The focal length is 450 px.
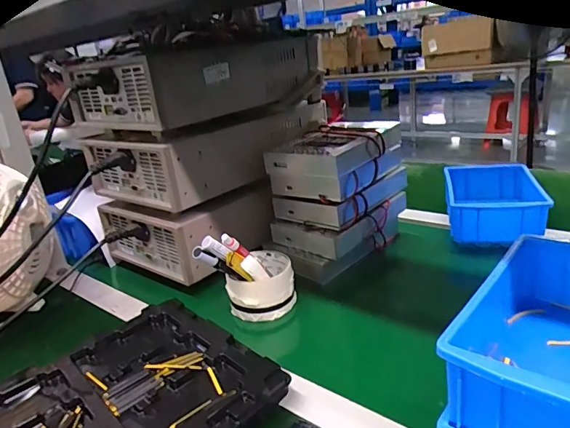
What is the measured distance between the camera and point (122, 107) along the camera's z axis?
0.586 meters

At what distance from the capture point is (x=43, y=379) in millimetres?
435

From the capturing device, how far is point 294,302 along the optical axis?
22.15 inches

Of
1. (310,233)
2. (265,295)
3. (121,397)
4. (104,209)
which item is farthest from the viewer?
(104,209)

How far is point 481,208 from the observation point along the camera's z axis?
2.088 ft

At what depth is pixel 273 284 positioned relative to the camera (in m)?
0.536

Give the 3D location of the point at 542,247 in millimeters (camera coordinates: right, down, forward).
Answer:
(230, 30, 398)

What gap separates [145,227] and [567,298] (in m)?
0.507

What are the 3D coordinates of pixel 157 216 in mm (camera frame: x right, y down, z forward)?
(-175, 3, 612)

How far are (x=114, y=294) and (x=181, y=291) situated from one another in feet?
0.288

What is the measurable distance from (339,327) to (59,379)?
357 mm

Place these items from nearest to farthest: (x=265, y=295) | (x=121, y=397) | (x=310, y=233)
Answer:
(x=121, y=397)
(x=265, y=295)
(x=310, y=233)

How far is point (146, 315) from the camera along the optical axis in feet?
1.677

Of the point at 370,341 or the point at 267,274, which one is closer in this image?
the point at 267,274

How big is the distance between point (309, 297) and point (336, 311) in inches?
2.21

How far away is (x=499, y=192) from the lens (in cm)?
80.0

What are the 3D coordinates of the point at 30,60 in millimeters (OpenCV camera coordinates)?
(-1105, -667, 1932)

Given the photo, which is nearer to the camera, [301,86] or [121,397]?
[121,397]

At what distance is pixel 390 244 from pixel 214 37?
41.1 centimetres

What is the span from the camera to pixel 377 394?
646 millimetres

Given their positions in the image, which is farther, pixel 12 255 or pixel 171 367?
pixel 12 255

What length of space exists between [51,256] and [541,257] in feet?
1.976

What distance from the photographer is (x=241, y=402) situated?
1.235 feet
